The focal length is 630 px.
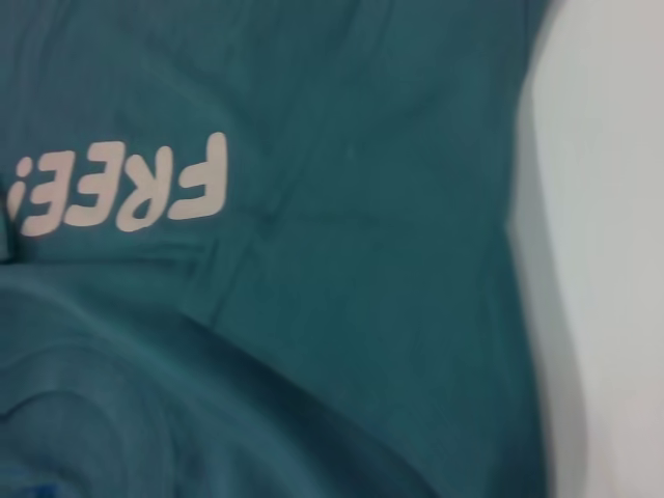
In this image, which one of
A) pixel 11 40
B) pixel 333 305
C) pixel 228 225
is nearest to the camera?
pixel 333 305

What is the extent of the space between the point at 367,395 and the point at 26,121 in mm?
312

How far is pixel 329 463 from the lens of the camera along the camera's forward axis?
24.7cm

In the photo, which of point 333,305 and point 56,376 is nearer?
point 333,305

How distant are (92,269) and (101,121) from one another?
0.097 metres

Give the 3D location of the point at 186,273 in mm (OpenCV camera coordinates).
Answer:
(-76, 12, 317)

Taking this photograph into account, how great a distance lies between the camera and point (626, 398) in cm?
21.7

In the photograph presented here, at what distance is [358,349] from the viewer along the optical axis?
0.858ft

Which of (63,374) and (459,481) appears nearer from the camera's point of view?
(459,481)

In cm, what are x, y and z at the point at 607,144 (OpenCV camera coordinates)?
(10.3, -4.1, 24.3)

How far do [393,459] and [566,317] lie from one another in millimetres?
84

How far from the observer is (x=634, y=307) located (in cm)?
22.3

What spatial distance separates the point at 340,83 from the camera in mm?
307

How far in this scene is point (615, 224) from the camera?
0.234 m

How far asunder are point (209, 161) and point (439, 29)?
0.135 meters

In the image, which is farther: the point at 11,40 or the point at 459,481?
the point at 11,40

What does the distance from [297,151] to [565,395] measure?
0.164 meters

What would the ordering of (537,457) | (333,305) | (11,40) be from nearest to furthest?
(537,457), (333,305), (11,40)

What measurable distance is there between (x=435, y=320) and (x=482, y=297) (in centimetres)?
2.1

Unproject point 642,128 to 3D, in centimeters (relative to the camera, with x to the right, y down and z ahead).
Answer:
(11.4, -4.6, 23.8)

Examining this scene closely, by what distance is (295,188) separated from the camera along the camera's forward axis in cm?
30.2

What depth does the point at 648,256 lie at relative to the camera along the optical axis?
22.6cm

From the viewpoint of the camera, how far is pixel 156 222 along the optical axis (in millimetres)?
339
